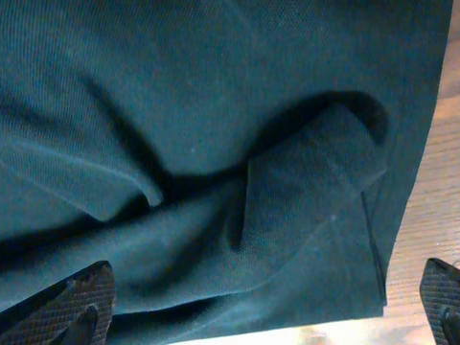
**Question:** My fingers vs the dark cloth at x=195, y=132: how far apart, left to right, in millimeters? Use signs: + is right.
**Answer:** -32

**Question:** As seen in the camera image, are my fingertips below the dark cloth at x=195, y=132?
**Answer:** yes

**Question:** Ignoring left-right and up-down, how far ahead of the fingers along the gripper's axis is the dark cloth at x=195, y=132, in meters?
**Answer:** 0.062

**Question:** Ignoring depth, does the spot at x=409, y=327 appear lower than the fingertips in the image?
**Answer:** yes

